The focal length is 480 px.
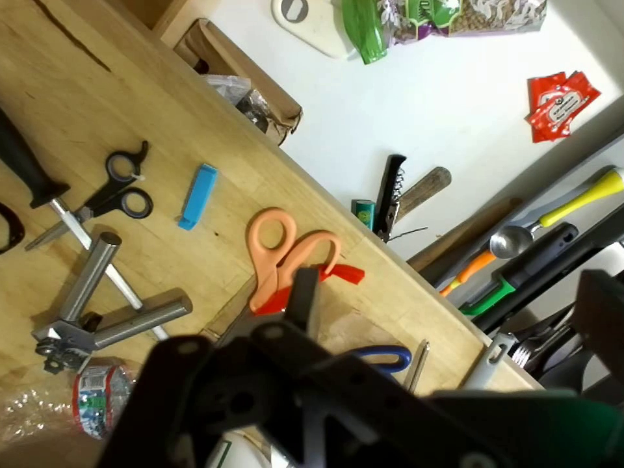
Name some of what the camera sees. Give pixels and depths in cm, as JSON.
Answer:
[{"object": "can opener", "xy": [75, 331], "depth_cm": 48.3}]

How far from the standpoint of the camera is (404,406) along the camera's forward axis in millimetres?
82

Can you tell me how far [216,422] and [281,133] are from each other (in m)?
0.49

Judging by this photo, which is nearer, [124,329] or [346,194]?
[124,329]

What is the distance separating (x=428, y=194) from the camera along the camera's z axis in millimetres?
614

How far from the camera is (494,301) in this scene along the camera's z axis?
0.63 m

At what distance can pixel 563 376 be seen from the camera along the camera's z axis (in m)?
0.65

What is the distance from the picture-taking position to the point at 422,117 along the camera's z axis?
0.57m

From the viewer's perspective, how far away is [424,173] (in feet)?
1.99

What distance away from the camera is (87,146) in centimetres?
43.5

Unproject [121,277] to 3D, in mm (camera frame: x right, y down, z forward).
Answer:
(-180, 42, 474)

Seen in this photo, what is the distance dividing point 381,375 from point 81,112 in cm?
41.2

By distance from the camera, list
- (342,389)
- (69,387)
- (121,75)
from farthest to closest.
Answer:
1. (69,387)
2. (121,75)
3. (342,389)

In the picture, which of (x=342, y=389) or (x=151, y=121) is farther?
(x=151, y=121)

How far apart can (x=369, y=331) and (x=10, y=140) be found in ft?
1.16

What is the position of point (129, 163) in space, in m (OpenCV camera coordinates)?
(-0.157, -0.061, 0.431)

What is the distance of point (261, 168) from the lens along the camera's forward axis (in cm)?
42.0

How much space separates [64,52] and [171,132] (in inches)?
3.97
